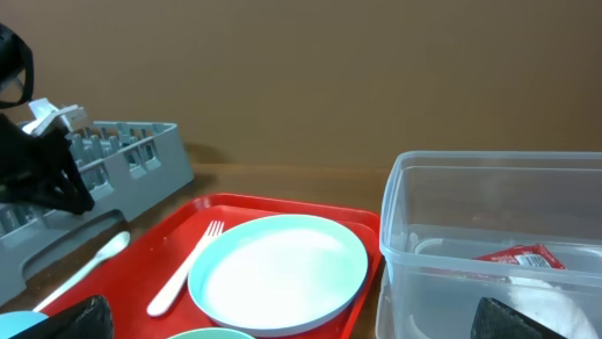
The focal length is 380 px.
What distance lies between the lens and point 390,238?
0.276 metres

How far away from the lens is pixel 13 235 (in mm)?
376

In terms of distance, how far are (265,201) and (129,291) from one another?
0.684ft

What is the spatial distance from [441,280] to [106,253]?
1.329 ft

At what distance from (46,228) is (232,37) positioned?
38.4 cm

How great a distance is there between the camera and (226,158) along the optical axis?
0.713 metres

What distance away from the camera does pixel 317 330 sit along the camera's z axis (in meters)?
0.323

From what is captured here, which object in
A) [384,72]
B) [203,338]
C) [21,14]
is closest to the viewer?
[203,338]

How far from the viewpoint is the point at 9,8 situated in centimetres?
73.5

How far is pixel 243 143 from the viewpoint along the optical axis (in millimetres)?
688

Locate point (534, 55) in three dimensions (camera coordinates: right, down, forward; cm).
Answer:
(29.9, -14.6, 48.8)

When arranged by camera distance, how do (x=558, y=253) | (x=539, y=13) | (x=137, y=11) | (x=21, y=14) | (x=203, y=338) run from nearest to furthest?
(x=203, y=338), (x=558, y=253), (x=539, y=13), (x=137, y=11), (x=21, y=14)

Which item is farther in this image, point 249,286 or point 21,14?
point 21,14

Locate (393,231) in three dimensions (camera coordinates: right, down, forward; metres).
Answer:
(0.074, 0.050, 0.302)

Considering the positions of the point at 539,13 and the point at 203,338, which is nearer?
the point at 203,338

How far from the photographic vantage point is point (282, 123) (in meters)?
0.645

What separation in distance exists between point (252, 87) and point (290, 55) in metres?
0.089

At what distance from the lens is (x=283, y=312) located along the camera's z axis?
1.123 ft

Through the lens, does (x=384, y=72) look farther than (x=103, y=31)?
No

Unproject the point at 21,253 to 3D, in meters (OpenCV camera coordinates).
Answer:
(-0.294, 0.088, 0.383)

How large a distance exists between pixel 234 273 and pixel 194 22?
0.430 m

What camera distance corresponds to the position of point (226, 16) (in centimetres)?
59.8

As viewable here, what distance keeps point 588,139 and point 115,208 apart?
633 millimetres
